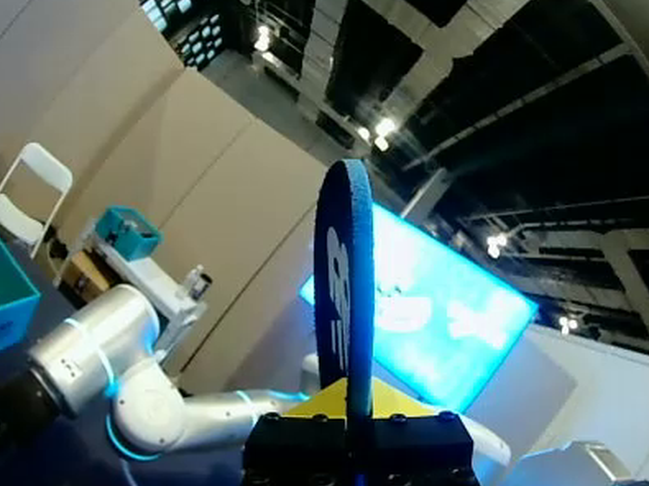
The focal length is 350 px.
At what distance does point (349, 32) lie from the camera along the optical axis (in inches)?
218.59

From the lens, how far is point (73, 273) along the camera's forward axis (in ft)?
4.81

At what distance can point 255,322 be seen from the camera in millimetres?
2053

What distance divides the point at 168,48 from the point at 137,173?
3.205 ft

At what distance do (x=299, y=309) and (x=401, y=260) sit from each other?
0.72 meters

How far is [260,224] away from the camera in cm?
216.7

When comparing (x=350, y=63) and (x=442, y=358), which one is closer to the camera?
(x=442, y=358)

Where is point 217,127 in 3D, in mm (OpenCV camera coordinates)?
(-765, -806, 2276)

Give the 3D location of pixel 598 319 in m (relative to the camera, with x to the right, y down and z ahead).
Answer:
(6.843, 1.951, 6.600)

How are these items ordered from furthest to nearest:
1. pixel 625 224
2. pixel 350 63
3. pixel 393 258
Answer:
pixel 350 63 → pixel 625 224 → pixel 393 258

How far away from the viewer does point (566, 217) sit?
18.214ft

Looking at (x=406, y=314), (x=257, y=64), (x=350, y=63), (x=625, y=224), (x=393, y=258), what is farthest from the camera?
(x=257, y=64)

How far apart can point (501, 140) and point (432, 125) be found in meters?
1.46

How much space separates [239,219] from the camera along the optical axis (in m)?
2.17

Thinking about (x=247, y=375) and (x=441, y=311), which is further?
(x=247, y=375)

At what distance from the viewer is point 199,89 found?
91.79 inches

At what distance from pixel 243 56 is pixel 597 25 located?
813.1 centimetres

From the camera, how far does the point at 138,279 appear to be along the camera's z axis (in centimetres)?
159.8

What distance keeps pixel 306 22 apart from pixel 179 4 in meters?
2.88

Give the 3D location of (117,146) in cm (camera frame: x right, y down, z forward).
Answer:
(-160.1, -72.3, 224.9)

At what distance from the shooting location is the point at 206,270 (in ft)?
6.95

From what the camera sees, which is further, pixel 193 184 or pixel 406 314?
pixel 193 184

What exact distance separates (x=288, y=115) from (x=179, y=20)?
12.086 feet
